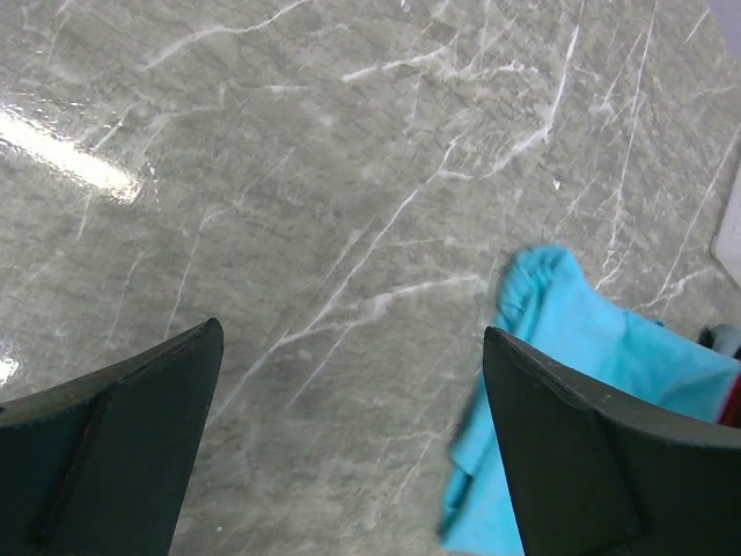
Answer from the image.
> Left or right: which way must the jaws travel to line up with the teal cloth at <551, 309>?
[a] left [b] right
b
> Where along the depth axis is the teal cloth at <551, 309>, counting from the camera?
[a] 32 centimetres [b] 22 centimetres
a
